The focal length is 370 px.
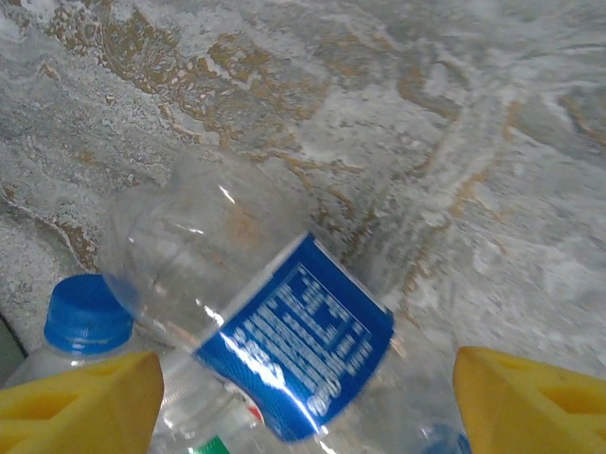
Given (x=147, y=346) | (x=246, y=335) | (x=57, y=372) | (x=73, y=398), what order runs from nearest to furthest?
(x=73, y=398)
(x=246, y=335)
(x=57, y=372)
(x=147, y=346)

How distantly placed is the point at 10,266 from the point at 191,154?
11.9 cm

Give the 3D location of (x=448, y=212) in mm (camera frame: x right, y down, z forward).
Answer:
(55, -6, 141)

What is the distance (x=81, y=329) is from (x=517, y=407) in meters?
0.134

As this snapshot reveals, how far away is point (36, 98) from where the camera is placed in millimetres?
165

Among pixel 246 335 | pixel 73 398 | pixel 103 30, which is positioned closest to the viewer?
pixel 73 398

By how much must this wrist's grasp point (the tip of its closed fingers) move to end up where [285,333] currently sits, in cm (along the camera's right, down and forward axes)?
(-0.6, -0.7, 0.7)

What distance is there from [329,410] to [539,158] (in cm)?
11.2

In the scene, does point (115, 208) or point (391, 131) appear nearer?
point (391, 131)

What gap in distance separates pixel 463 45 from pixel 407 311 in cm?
10.2

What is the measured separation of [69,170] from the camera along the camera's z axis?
169mm

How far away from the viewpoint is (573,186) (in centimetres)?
13.1

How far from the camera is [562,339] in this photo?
14.3 centimetres

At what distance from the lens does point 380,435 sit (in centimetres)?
16.7

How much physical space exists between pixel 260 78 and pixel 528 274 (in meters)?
0.129

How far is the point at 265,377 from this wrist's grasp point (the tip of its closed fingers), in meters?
0.015

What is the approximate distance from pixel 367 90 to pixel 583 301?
114 mm

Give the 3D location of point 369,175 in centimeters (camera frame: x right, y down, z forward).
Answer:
(2.5, -2.0, 14.4)

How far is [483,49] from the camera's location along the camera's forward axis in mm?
128

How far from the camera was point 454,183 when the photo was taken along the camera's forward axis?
0.455 ft

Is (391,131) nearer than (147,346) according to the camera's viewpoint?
Yes

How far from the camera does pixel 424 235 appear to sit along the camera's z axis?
0.145 meters

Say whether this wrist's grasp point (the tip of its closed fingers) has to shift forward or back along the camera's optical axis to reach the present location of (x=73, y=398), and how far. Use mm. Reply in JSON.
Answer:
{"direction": "back", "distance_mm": 24}

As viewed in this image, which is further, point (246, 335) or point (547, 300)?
point (547, 300)

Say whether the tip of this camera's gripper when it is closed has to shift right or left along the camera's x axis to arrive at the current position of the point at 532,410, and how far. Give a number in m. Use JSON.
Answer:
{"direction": "right", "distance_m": 0.039}

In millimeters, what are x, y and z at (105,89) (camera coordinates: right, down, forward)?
(-85, -59, 158)

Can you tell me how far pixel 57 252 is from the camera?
18.0 cm
